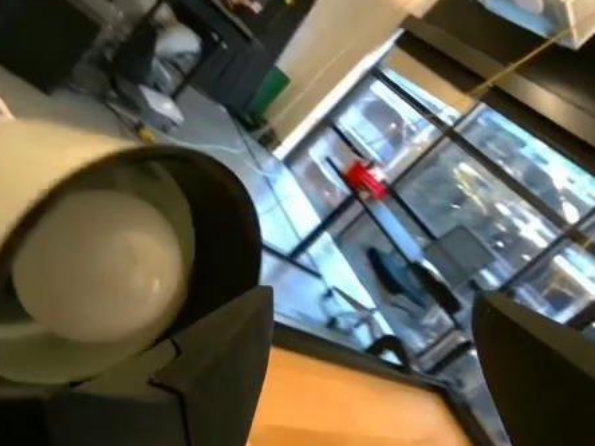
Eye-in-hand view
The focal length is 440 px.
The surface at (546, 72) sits 3.560 m from the camera.
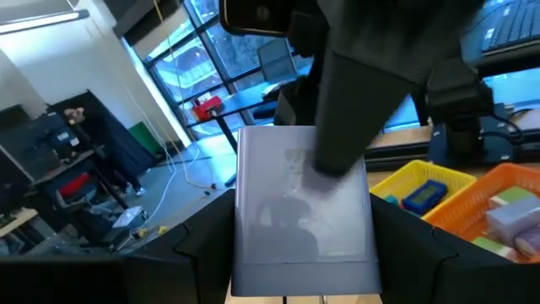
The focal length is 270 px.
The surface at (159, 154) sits 5.086 m from the camera.
